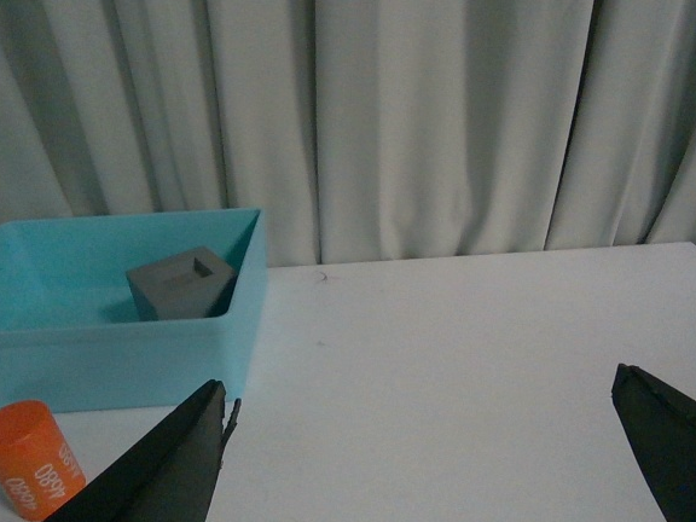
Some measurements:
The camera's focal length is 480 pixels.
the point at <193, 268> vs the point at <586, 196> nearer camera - the point at <193, 268>
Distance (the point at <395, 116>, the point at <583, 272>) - 0.318 m
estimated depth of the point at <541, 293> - 0.588 m
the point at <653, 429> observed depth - 0.086 m
